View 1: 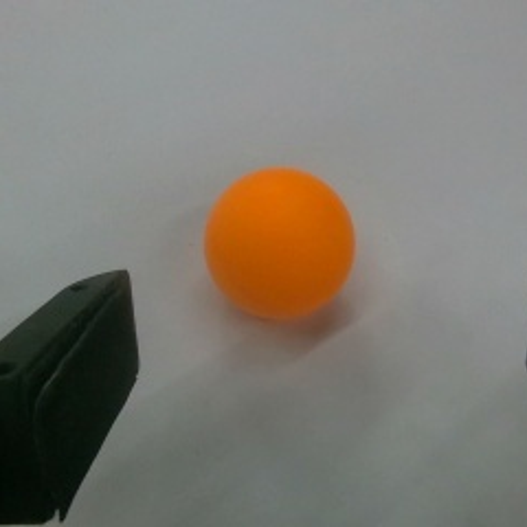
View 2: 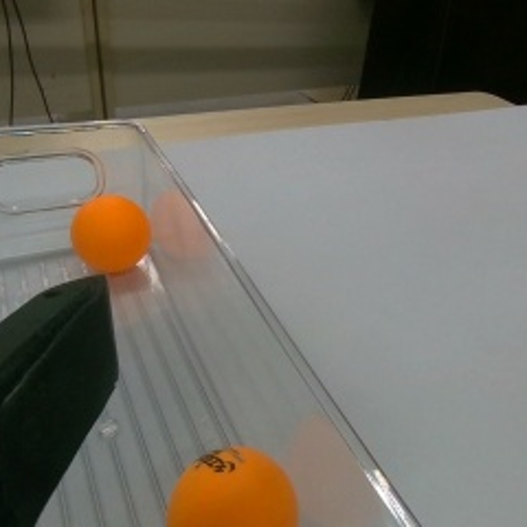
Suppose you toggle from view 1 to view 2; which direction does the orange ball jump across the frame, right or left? left
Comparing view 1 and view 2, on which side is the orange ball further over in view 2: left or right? left
